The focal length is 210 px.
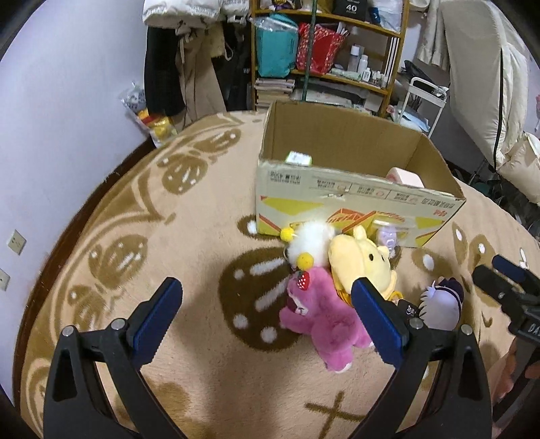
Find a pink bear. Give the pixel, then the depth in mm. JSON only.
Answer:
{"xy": [324, 317], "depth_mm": 170}

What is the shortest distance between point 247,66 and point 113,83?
0.70 metres

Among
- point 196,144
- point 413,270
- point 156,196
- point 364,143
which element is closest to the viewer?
point 413,270

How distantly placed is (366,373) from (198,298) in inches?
8.05

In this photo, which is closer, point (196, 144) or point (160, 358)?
point (160, 358)

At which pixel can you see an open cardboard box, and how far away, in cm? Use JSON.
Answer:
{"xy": [341, 199], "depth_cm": 18.4}

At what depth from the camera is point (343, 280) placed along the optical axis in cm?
16.6

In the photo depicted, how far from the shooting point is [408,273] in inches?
8.96

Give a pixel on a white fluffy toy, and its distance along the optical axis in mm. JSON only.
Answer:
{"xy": [311, 243], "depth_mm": 196}

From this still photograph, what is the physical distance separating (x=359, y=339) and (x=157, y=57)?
3.608ft

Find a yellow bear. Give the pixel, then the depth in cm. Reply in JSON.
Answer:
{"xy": [361, 267], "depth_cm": 16.3}

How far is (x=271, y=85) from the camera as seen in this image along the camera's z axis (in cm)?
86.4

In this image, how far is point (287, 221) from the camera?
0.729 feet

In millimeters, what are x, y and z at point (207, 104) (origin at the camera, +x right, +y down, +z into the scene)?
(-305, -595, 924)

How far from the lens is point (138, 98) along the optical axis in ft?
2.41

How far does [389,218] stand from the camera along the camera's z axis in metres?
0.20

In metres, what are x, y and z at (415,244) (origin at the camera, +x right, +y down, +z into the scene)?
(0.210, 0.034, 0.238)

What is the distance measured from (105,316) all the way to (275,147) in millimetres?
341

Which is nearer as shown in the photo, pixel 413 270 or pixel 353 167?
pixel 413 270

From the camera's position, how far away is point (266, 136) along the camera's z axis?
0.20 meters

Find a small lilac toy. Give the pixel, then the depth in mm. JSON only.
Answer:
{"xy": [386, 236], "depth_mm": 208}

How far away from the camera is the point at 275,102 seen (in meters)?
0.24
